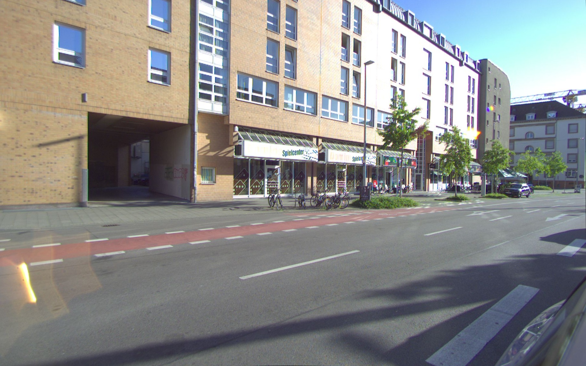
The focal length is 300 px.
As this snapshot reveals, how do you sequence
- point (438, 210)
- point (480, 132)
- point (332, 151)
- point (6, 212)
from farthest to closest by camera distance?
point (480, 132) > point (332, 151) > point (438, 210) > point (6, 212)

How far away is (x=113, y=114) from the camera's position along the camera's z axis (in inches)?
608

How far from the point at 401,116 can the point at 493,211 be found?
27.8 feet

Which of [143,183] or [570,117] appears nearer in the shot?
[143,183]

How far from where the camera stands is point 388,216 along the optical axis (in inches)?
519

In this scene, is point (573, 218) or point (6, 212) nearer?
point (6, 212)

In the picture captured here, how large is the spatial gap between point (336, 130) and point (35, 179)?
64.4 ft

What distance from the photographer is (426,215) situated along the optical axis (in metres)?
13.6

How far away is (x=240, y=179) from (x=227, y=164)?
4.84ft

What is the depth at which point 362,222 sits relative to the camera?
11.1 meters

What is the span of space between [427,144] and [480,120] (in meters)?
16.0

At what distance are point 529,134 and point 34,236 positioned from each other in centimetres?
8980

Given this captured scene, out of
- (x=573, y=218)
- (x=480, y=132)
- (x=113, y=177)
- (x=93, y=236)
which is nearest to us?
(x=93, y=236)

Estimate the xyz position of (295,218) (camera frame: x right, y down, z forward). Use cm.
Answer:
(26, 151, 1213)

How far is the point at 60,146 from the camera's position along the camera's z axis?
44.1 ft

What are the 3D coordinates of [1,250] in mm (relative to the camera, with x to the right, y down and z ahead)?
(-6080, 1443, 6397)

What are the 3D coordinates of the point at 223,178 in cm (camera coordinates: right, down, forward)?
(-420, -3, 1937)

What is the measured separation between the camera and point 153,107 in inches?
629

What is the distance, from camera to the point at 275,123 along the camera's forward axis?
69.4ft

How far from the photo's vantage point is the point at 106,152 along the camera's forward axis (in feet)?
94.5

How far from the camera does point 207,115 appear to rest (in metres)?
18.6

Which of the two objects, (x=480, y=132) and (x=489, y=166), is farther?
(x=480, y=132)

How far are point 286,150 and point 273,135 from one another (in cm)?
138
